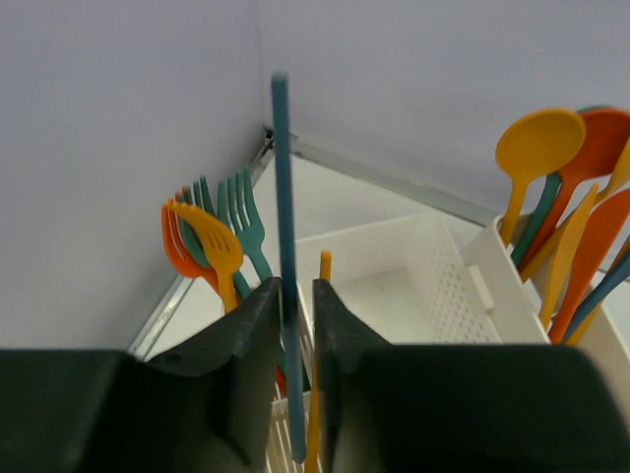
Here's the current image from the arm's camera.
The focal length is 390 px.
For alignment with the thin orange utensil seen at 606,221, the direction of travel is right.
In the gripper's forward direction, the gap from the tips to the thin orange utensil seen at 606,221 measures 1.5 inches.
